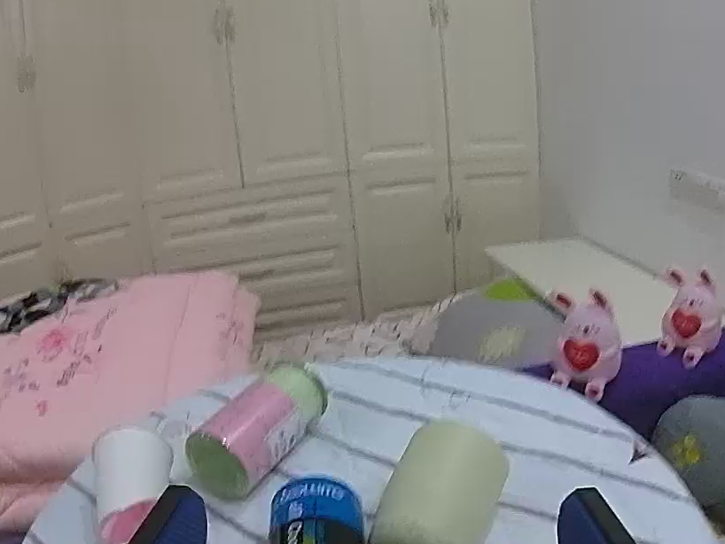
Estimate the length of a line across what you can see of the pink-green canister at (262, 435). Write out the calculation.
Physical size ≈ 6.6 cm
Opposite edges: (228, 401), (284, 457)
Size in pixels = √((284 - 228)² + (457 - 401)²) = 79 px
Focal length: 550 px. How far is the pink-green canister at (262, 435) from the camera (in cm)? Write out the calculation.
Distance from the camera = focal length · physical size / size in pixels = 550 · 6.6 / 79 = 45.9 cm
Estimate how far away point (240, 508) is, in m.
0.42
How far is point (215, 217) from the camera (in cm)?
193.5
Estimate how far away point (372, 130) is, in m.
1.92
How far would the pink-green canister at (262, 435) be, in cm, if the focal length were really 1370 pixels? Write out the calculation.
Distance from the camera = focal length · physical size / size in pixels = 1370 · 6.6 / 79 = 114.5 cm
